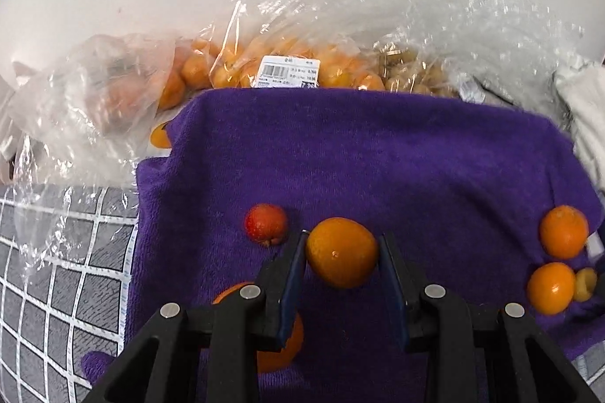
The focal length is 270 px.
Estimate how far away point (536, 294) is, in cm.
12.0
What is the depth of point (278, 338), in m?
0.065
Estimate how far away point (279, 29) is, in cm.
23.3
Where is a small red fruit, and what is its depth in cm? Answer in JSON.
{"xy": [266, 220], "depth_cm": 13.4}
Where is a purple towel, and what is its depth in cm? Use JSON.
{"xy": [464, 181], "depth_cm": 18.9}
